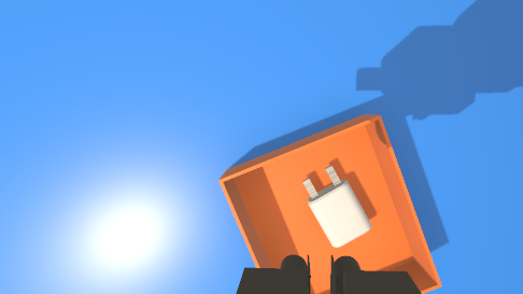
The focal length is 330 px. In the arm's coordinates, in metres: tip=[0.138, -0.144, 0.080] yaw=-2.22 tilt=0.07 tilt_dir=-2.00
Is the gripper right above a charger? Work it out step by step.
Charger: at (338, 210)
Where the gripper would land: (293, 189)
Gap right in the picture ≈ 0.036 m
Gap up in the picture ≈ -0.013 m
Picture right, in the arm's axes = (cos(yaw), sin(yaw)) = (cos(-2.22), sin(-2.22)) = (-0.605, -0.797)
Picture up, in the arm's axes = (-sin(yaw), cos(yaw)) = (0.797, -0.605)
Move = gap right × picture right + gap up × picture up = 0.036 × (-0.605, -0.797) + (-0.013) × (0.797, -0.605) = (-0.032, -0.021) m
Goal = tip + move = (0.138, -0.144) + (-0.032, -0.021) = (0.106, -0.165) m
Length of the move = √((-0.032)² + (-0.021)²) = 0.038 m
Lined up (within 0.02 m)? 0.038 ≥ 0.02, so no
